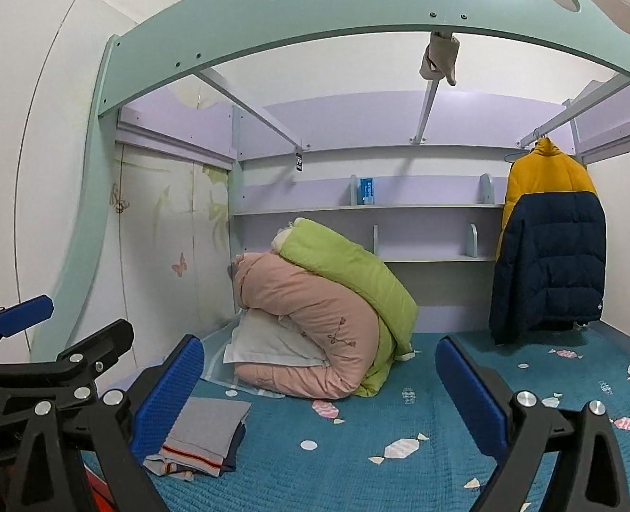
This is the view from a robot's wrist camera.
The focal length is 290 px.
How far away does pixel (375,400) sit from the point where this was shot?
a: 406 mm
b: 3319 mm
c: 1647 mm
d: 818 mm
d
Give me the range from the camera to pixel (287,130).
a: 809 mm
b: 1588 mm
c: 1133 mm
c
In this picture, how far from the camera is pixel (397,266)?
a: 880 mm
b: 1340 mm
b
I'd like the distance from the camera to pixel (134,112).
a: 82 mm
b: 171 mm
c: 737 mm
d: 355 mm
c
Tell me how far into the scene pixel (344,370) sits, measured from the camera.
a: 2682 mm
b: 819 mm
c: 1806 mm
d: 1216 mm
b
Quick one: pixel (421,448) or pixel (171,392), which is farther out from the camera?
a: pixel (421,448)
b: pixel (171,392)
a
